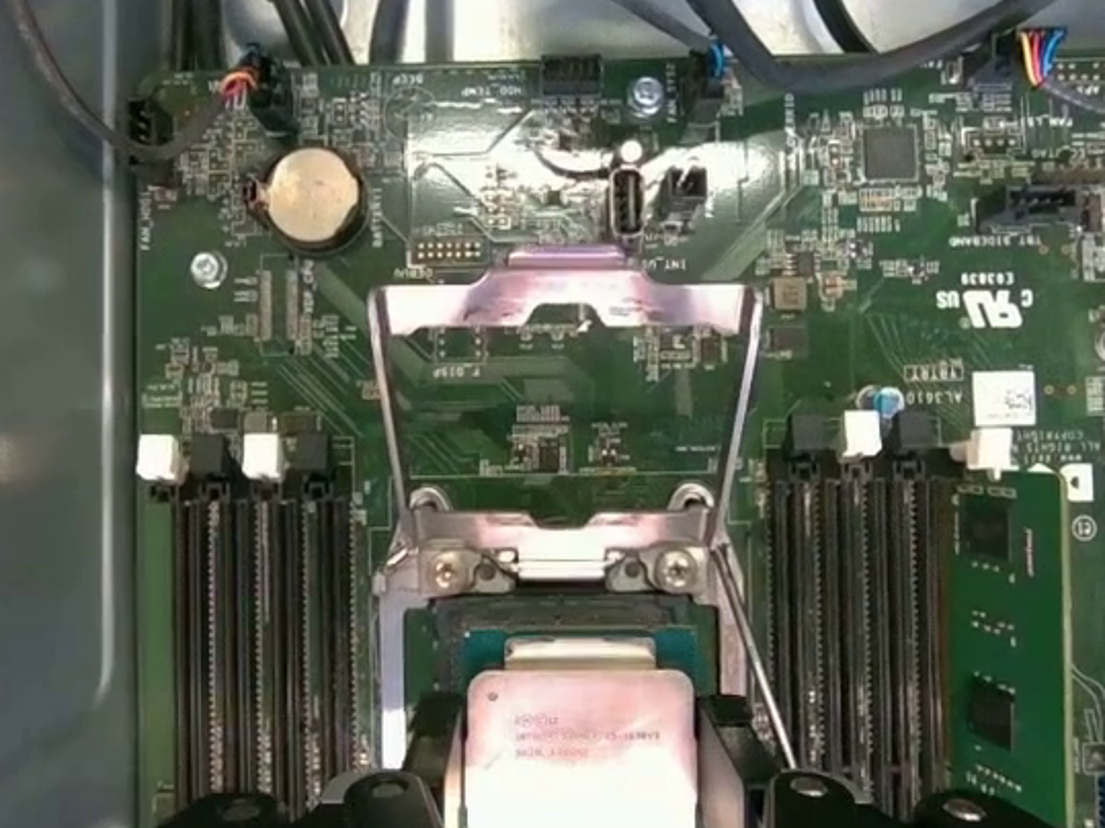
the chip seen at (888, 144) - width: 1.1cm
